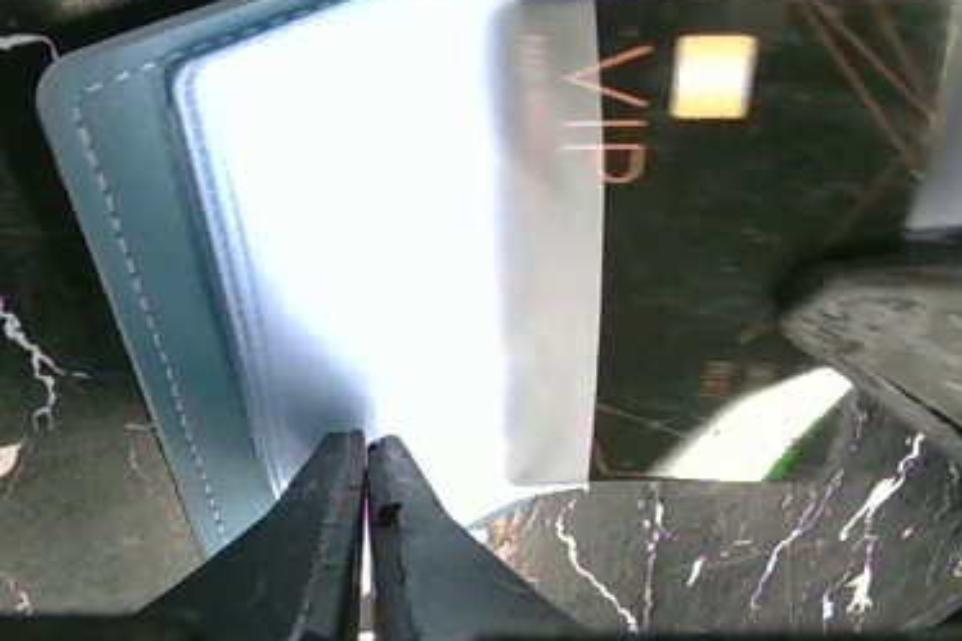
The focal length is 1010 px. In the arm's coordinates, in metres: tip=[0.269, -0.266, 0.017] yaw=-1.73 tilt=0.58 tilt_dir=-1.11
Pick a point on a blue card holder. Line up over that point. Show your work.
Blue card holder: at (109, 101)
Going straight down, the gripper lands at: (337, 425)
Gap right in the picture ~ -0.031 m
Gap up in the picture ~ 0.058 m
Picture right, in the arm's axes = (cos(yaw), sin(yaw)) = (cos(-1.73), sin(-1.73)) = (-0.159, -0.987)
Picture up, in the arm's axes = (-sin(yaw), cos(yaw)) = (0.987, -0.159)
Move = gap right * picture right + gap up * picture up = -0.031 * (-0.159, -0.987) + 0.058 * (0.987, -0.159) = (0.062, 0.021) m
Target = tip + move = (0.269, -0.266) + (0.062, 0.021) = (0.331, -0.245) m
Distance to move = sqrt(0.062**2 + 0.021**2) = 0.065 m
Lined up already (within 0.02 m)? 0.065 >= 0.02, so no
